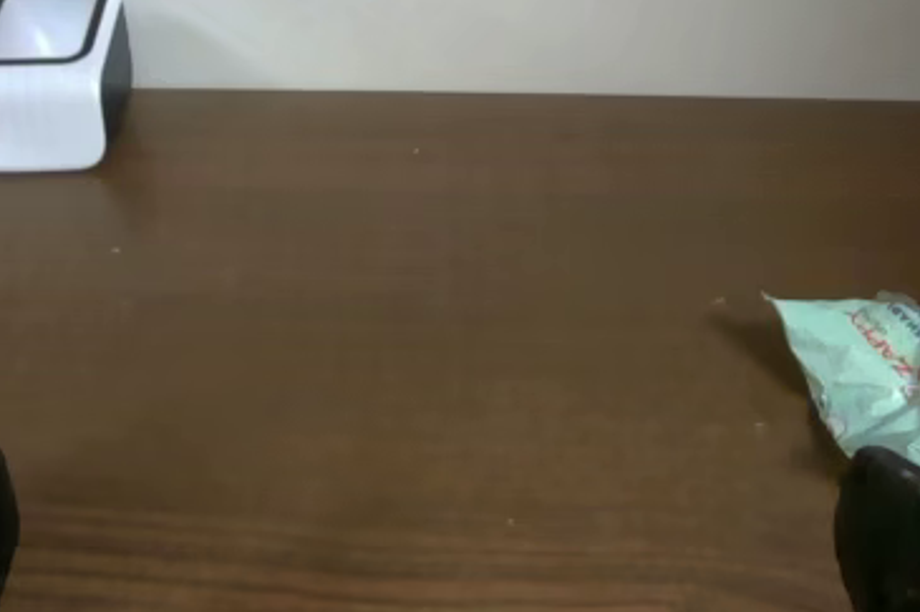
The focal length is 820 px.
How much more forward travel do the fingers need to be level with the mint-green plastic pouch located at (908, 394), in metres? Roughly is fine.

The remaining forward travel before the fingers are even with the mint-green plastic pouch located at (908, 394) is 0.17 metres.

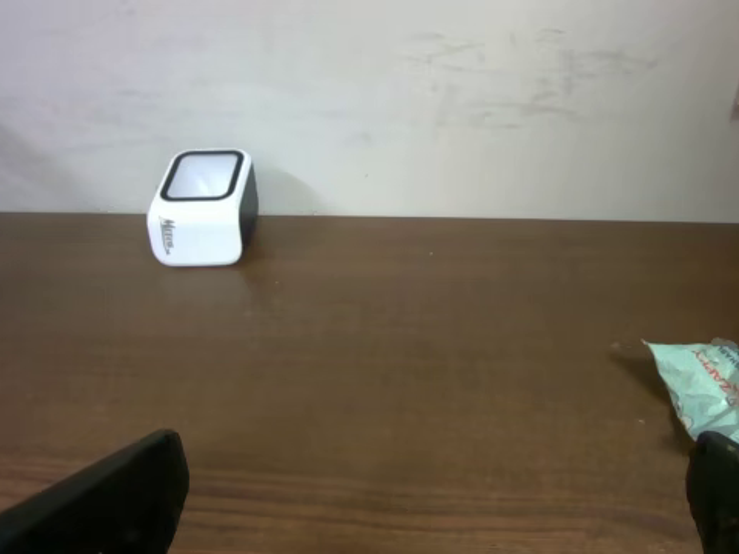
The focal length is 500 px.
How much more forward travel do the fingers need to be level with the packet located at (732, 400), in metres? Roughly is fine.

The remaining forward travel before the fingers are even with the packet located at (732, 400) is 0.17 metres.

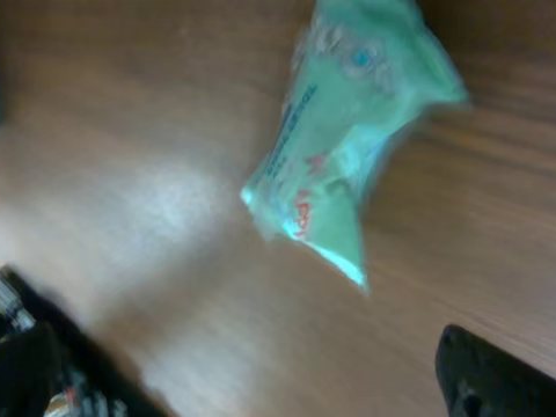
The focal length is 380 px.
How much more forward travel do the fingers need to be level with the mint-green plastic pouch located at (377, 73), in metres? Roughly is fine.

The remaining forward travel before the fingers are even with the mint-green plastic pouch located at (377, 73) is 0.06 metres.

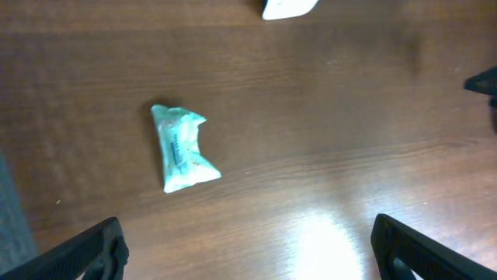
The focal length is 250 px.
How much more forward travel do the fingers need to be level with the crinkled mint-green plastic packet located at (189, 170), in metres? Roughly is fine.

The remaining forward travel before the fingers are even with the crinkled mint-green plastic packet located at (189, 170) is 0.23 metres.

